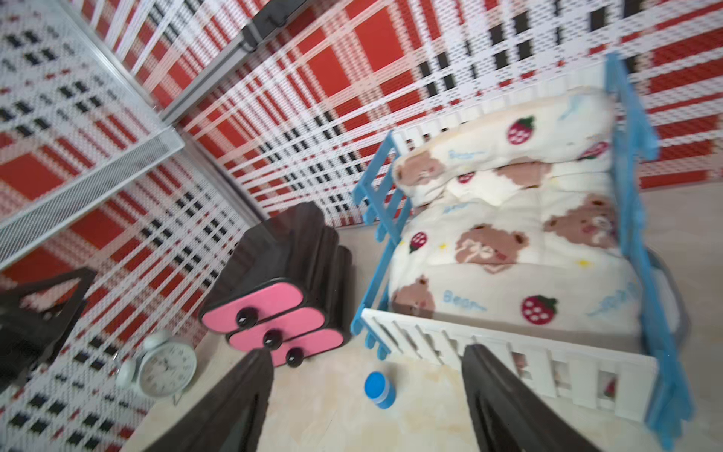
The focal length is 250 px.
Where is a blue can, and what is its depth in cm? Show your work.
Pixel: (379, 385)
Edge pixels: (367, 377), (393, 402)
Size in pixels = sqrt((393 - 367)^2 + (402 - 377)^2) = 36 px
True size ≈ 4.6 cm
Distance = focal length * true size / size in pixels = 250 * 4.6 / 36 = 31.9 cm
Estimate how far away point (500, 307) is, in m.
0.281
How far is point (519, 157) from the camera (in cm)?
34.4
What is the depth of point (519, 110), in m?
0.311
